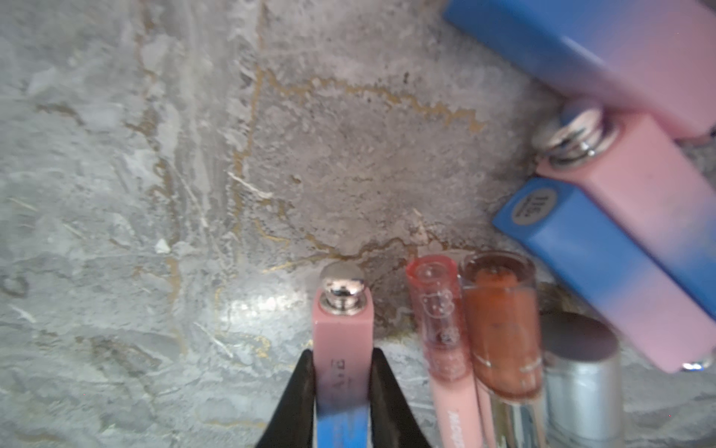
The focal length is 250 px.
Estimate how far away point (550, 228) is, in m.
0.072
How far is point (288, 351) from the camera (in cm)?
11.3
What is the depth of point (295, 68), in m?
0.080
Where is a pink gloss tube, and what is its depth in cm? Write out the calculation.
Location: (431, 271)
Edges: (424, 356), (469, 349)
Size in pixels = sqrt((469 - 424)**2 + (356 - 349)**2) = 46 px
True size ~ 1.6 cm
Distance from the camera = focal length * true size / size in pixels = 250 * 1.6 / 46 = 8.7 cm
